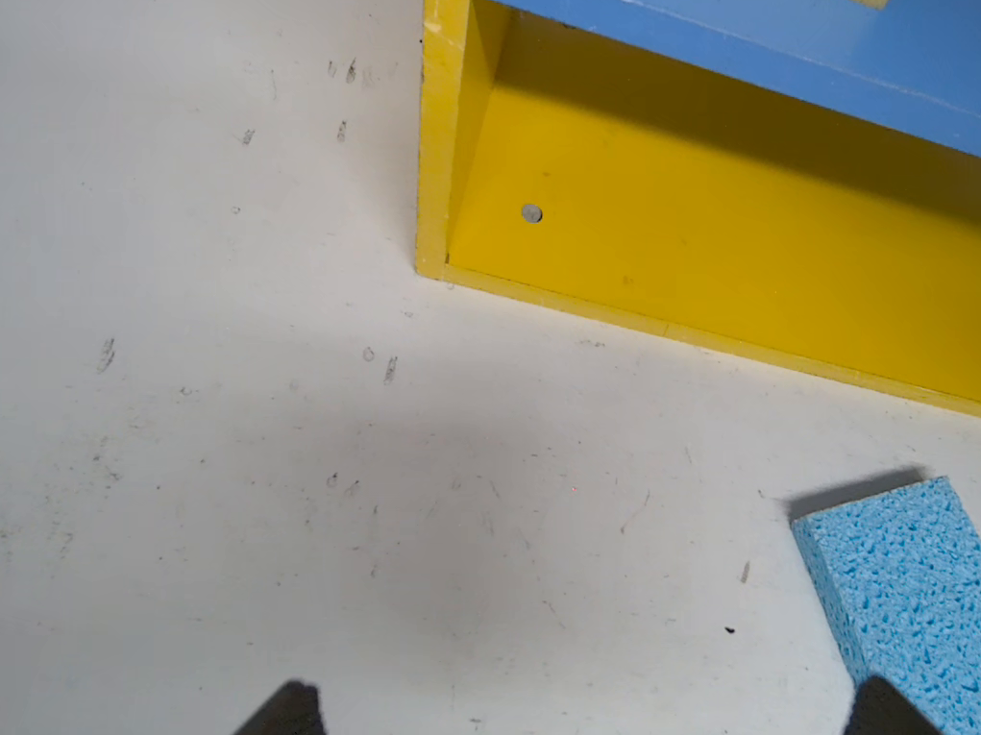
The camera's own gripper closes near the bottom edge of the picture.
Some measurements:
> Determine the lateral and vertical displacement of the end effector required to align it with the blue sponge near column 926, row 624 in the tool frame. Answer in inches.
Right: 5.2 inches, down: 4.5 inches.
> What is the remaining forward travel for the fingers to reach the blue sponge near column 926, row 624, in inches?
4.4 inches.
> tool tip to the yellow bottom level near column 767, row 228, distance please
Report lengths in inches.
10.5 inches.
